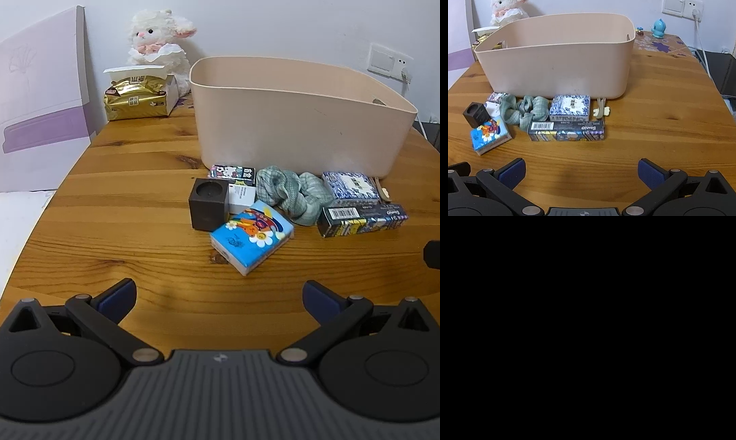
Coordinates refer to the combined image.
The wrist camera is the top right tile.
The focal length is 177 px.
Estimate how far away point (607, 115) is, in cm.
29.6
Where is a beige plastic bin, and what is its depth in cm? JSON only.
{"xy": [559, 62], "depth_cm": 25.5}
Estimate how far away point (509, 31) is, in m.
0.384
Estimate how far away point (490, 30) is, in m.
0.459
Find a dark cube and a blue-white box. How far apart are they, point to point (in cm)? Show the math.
Dark cube: at (476, 115), depth ≈ 26.1 cm
Blue-white box: at (570, 107), depth ≈ 28.6 cm
Difference across the image ≈ 16.2 cm
Depth difference = 28.6 − 26.1 = 2.5 cm
Total distance = √(difference across the image² + depth difference²) = √(16.2² + 2.5²) = 16.4 cm
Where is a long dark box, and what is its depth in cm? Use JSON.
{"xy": [566, 130], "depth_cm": 25.1}
